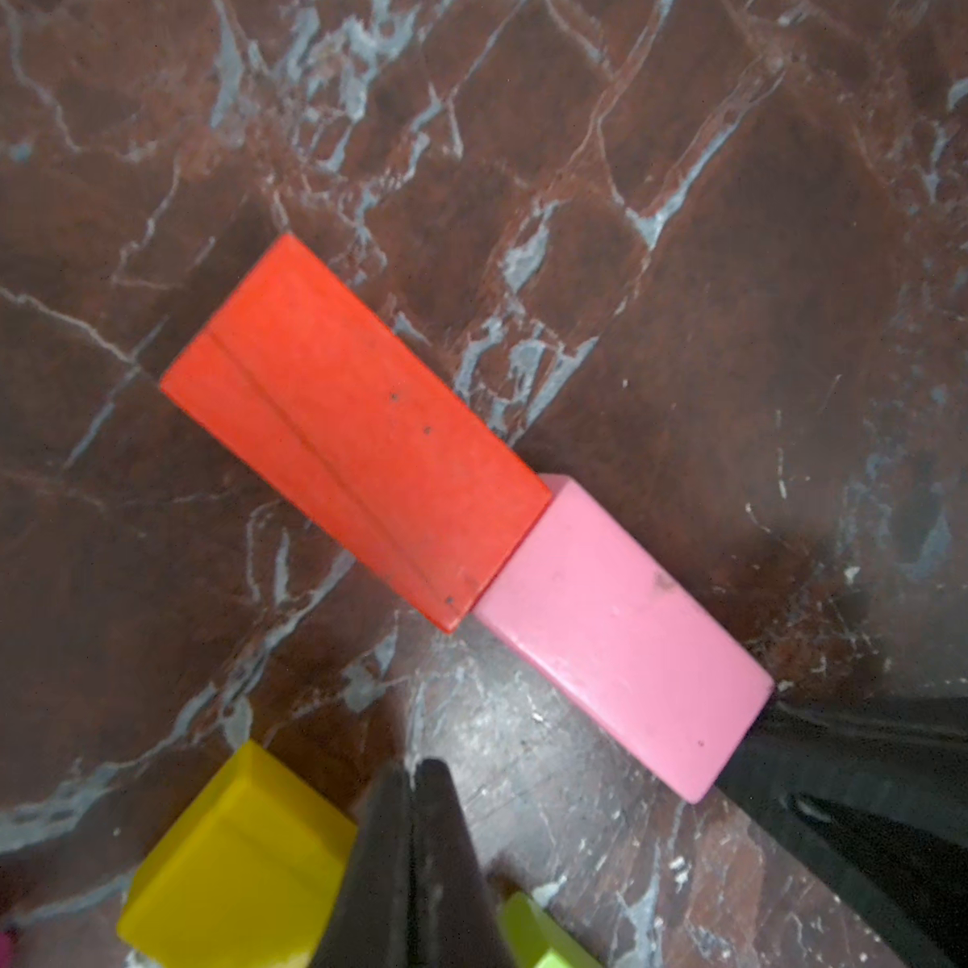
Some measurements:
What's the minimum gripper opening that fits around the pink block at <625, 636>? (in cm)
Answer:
3
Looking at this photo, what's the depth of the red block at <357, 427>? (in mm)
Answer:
86
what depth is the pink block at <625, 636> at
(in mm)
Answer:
99
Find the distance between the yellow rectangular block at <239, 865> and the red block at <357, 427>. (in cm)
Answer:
7
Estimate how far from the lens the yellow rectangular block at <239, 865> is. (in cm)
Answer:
9
